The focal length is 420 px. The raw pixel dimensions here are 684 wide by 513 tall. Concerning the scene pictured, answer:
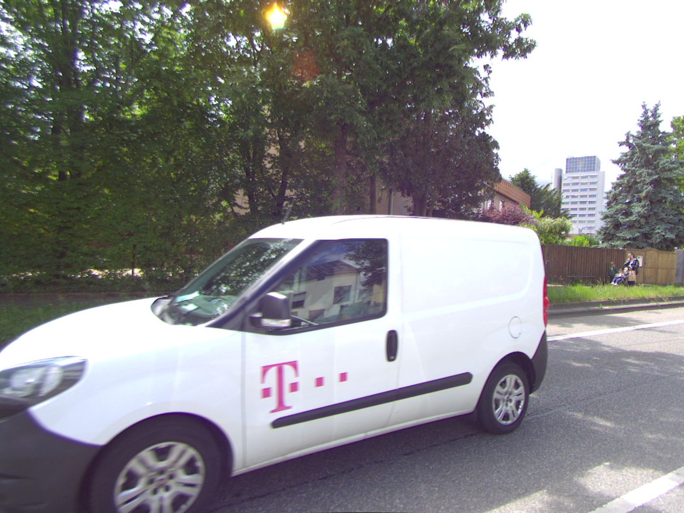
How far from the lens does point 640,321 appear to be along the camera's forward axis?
980 cm

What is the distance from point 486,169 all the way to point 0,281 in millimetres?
12997

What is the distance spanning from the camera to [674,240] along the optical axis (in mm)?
24217

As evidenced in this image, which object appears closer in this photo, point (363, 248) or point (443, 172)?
point (363, 248)

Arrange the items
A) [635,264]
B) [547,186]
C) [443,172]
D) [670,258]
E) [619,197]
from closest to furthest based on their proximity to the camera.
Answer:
[443,172]
[635,264]
[670,258]
[619,197]
[547,186]

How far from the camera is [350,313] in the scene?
110 inches

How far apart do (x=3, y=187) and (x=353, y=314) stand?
34.6ft

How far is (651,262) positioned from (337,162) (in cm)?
1981

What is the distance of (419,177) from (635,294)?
8448 millimetres

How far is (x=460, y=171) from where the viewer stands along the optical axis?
13.7 metres

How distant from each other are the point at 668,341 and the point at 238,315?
8253 mm

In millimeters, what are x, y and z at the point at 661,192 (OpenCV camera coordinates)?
(18893, -3633, 23955)

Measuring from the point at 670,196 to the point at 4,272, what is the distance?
3032 centimetres

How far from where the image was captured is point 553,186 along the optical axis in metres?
38.4

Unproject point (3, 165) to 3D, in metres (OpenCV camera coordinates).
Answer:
(-7.09, -1.84, 9.25)

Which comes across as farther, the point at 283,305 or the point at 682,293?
the point at 682,293

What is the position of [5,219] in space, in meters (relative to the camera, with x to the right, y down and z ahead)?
(-8.30, -0.89, 10.89)

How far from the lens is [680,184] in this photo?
86.7 feet

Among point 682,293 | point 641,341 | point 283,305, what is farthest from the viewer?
point 682,293

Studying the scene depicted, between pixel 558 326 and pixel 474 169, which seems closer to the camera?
pixel 558 326

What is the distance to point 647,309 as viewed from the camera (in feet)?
40.0

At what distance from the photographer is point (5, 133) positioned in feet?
31.2

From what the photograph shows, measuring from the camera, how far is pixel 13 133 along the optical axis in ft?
30.8
